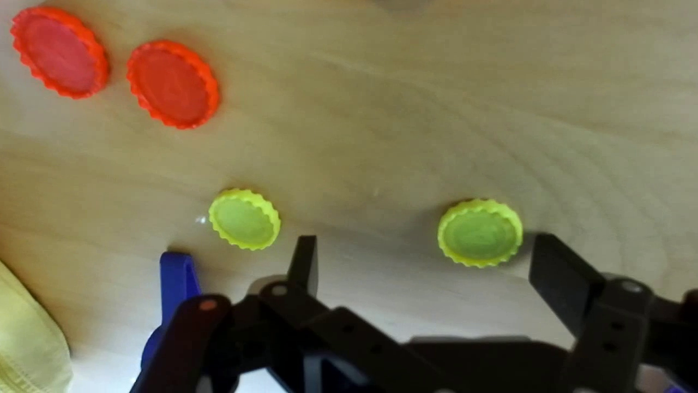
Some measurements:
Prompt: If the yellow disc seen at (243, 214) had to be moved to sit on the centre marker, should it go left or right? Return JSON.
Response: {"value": "right"}

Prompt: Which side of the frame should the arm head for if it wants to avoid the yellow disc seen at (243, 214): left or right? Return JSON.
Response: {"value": "right"}

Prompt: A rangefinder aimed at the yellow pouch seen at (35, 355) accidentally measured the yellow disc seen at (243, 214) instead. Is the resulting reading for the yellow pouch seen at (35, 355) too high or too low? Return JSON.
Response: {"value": "too low"}

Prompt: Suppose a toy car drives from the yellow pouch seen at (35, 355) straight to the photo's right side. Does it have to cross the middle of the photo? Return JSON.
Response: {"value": "yes"}

